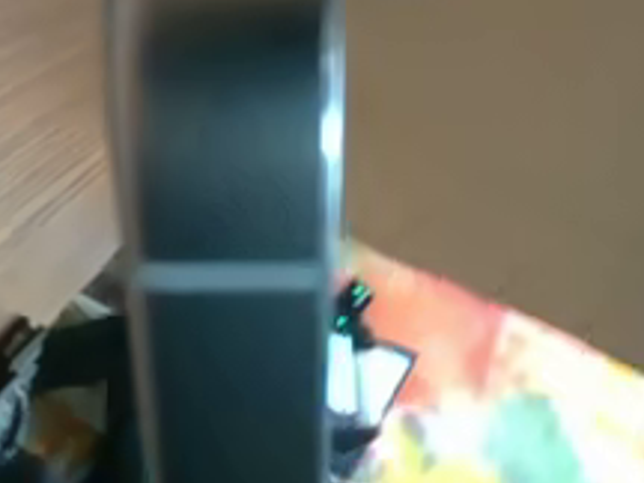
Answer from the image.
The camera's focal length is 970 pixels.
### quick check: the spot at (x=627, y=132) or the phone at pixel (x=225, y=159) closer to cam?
the phone at pixel (x=225, y=159)

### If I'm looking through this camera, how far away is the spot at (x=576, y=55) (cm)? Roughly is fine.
about 86 centimeters

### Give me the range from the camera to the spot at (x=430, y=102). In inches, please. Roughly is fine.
about 36 inches

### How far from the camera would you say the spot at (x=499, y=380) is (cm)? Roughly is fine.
about 263 centimeters

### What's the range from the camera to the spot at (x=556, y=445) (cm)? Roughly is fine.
about 267 centimeters

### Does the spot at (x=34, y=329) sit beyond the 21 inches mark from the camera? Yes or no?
yes

